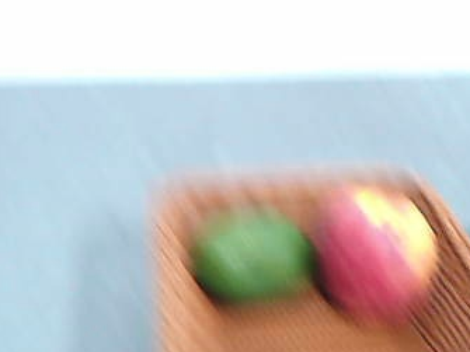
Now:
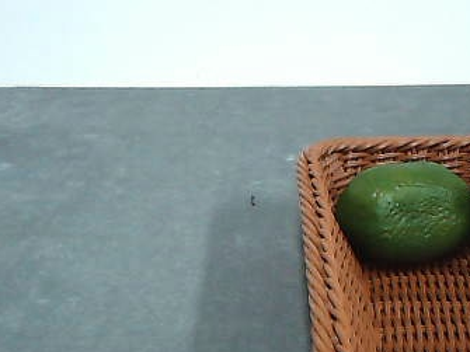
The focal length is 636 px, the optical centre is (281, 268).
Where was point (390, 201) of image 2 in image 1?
[236, 259]
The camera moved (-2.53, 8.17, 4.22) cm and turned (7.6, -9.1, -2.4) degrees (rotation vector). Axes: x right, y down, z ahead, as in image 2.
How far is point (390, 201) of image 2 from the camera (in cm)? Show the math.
Match in image 1: (236, 259)
Lens distortion: small
Without the rotation = (236, 259) rotated by (-7.6, 9.1, 2.4) degrees = (336, 344)
Shift in y = 344 - 201 = 143 px
Pixels from centre = 344 - 268 = 76 px
Depth = (focal length * move down - pixels from centre * move ahead) / shift = (636 * 8.17 - 76 * 4.22) / 143 = (5196.12 - 320.72) / 143 = 4875.4 / 143 = 34.1 cm
